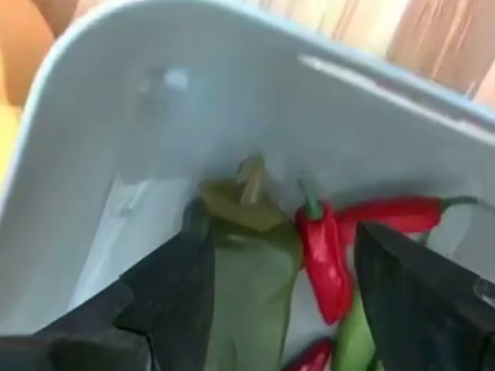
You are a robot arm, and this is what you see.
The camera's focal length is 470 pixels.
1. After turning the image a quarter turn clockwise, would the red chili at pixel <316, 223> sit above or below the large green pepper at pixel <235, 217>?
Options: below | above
below
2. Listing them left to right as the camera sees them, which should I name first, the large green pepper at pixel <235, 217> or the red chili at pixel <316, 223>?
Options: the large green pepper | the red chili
the large green pepper
